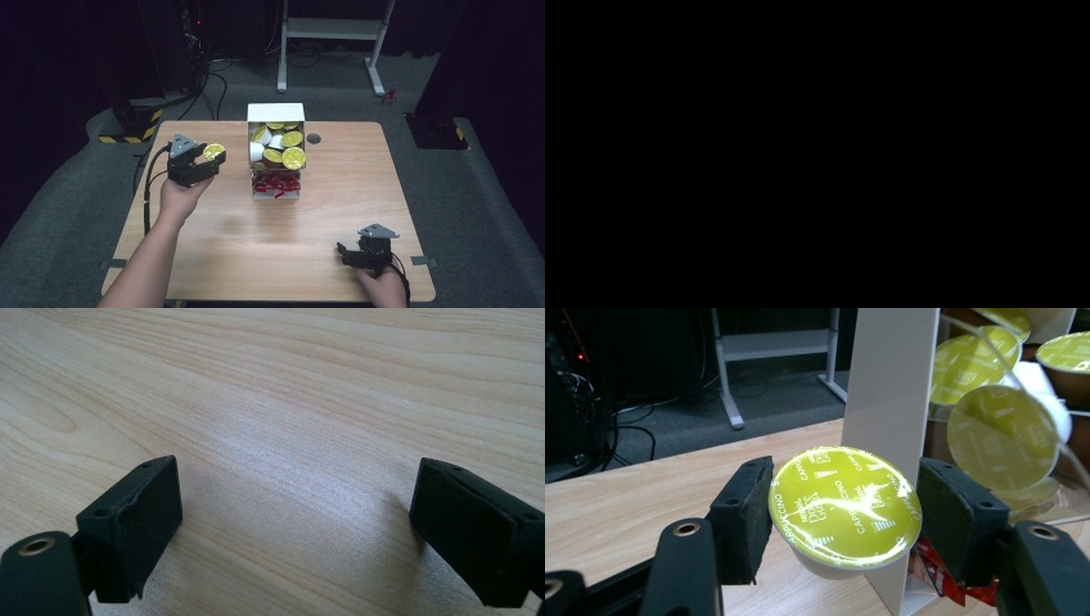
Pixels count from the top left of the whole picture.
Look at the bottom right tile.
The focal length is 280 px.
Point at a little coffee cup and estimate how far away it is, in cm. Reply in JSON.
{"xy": [845, 503], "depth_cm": 8.9}
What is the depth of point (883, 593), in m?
0.266
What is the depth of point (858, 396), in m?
0.213
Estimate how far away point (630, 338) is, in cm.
133.8
